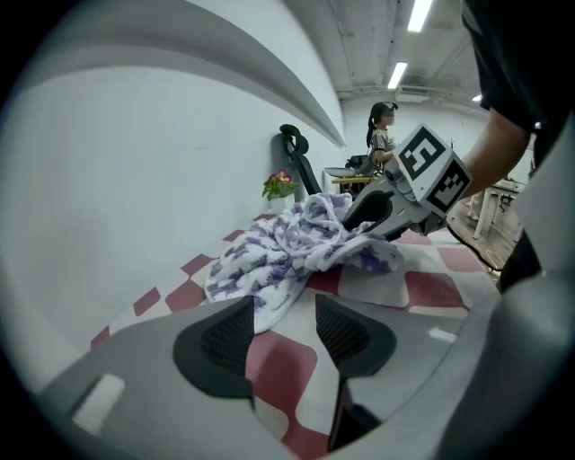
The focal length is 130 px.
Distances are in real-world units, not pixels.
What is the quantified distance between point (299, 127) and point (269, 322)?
140.6cm

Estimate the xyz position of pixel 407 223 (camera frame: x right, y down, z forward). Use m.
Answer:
(0.153, -0.007, 0.140)

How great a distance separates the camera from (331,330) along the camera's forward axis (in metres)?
0.073

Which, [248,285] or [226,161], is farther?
[226,161]

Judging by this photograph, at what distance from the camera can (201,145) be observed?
0.399 metres

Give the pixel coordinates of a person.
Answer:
[382, 136]

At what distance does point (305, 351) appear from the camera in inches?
3.93

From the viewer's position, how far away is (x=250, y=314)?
8.6 cm

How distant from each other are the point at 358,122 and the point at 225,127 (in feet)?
14.126

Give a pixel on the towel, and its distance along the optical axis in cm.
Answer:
[287, 248], 20.9 cm

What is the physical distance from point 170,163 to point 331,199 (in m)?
0.479

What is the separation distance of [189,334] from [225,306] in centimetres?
3.1

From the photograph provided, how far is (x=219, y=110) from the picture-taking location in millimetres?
427

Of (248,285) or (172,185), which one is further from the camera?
(172,185)

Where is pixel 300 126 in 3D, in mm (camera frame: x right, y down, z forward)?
(120, -964, 1082)

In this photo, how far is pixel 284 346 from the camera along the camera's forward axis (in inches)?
4.23

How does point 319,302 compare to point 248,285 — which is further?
point 248,285

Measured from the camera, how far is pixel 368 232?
179 mm

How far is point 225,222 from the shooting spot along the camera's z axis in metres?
0.515
